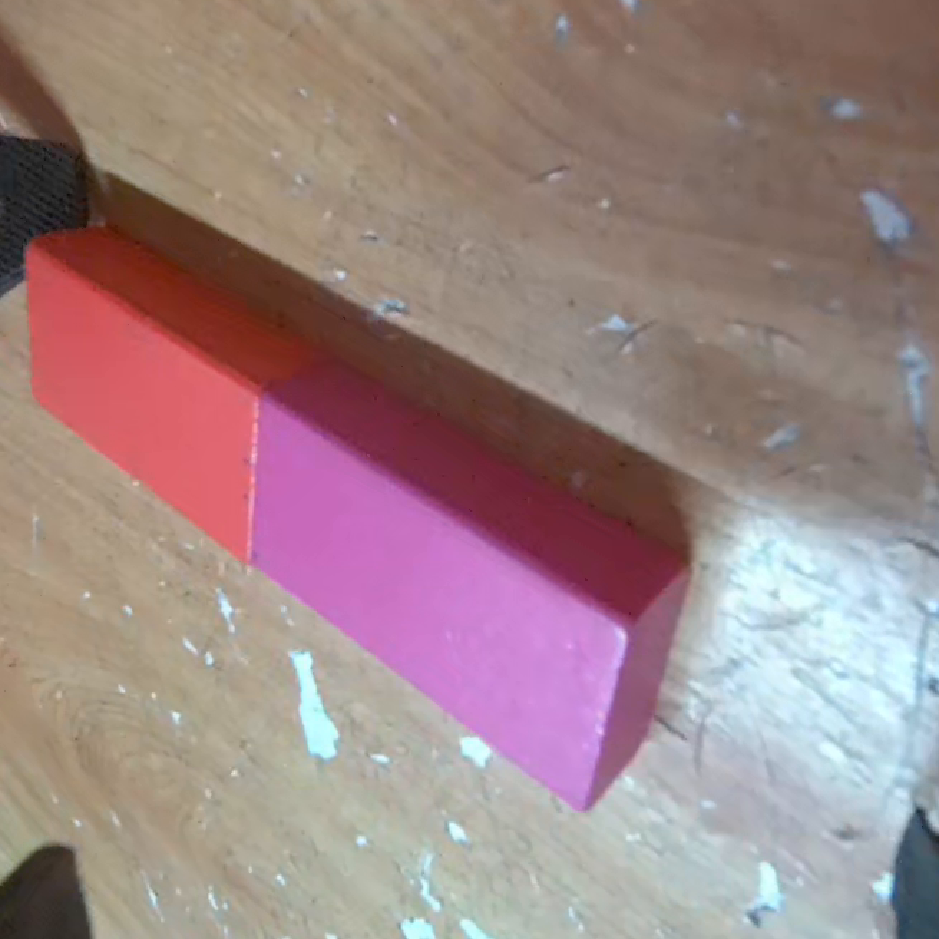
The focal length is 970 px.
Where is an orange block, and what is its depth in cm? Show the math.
Location: (154, 361)
Opposite edges: (107, 456), (208, 289)
Size in pixels = √((208 - 107)² + (456 - 289)²) = 195 px
Actual size ≈ 3.2 cm
Distance = focal length × actual size / size in pixels = 970 × 3.2 / 195 = 15.9 cm
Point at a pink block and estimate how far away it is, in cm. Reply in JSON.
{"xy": [516, 601], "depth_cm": 11.4}
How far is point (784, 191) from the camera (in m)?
0.101
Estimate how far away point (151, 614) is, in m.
0.203
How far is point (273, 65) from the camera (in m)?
0.143
